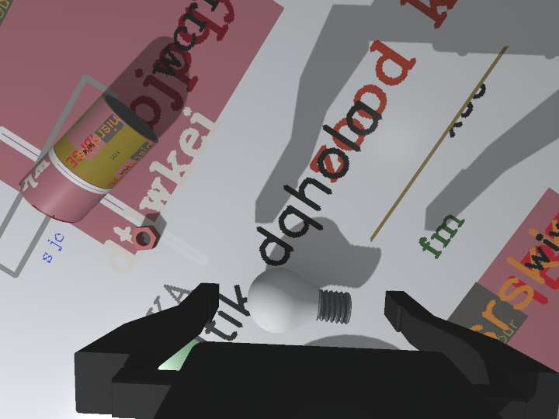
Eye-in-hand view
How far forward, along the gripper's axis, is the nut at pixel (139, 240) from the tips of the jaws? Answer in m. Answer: Something like 0.030 m.
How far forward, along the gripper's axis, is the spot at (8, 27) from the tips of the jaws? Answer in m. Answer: Something like 0.033 m.
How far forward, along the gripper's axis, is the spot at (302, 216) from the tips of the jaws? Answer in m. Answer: Something like 0.033 m.
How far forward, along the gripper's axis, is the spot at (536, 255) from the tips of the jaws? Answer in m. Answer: Something like 0.032 m.
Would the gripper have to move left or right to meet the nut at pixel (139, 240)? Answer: Left.
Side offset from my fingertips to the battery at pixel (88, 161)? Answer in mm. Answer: Around 100 mm left.
